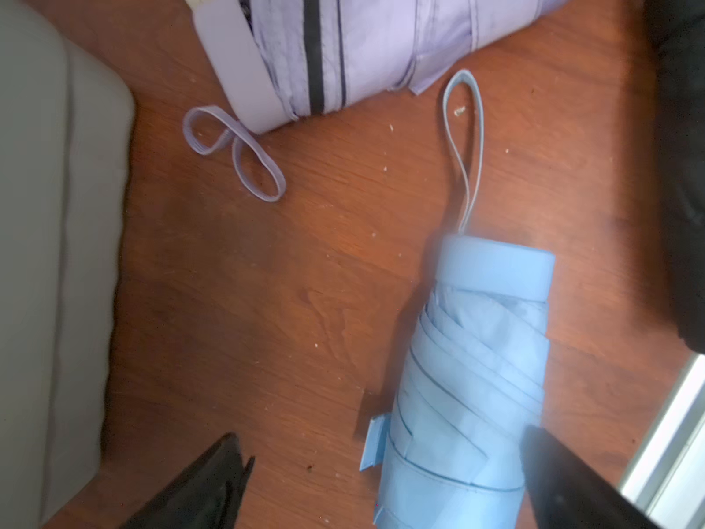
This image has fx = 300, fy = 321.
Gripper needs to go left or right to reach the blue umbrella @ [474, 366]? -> Right
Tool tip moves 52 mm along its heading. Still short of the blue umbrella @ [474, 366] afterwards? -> No
